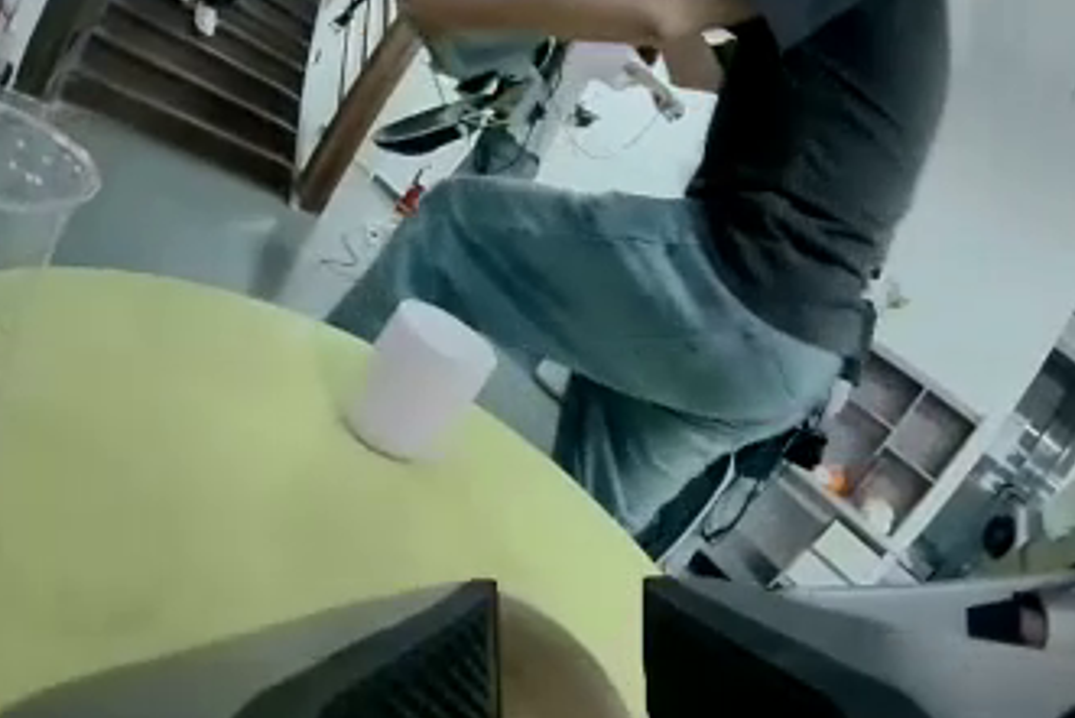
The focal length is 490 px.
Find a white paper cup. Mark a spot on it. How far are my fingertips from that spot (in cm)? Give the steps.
Where the fingertips would meet: pixel (609, 572), depth ≈ 11.0 cm
White paper cup: pixel (420, 384), depth ≈ 31.4 cm
Forward = object depth − fingertip depth = 31.4 − 11.0 = 20.4 cm
Right of the fingertips ≈ -11.0 cm
Down from the fingertips ≈ -2.8 cm
Total distance = √(forward² + right² + down²) = √(20.4² + (-11.0)² + (-2.8)²) = 23.3 cm
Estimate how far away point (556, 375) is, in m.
2.163
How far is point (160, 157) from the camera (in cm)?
155.3
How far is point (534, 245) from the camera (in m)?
0.579
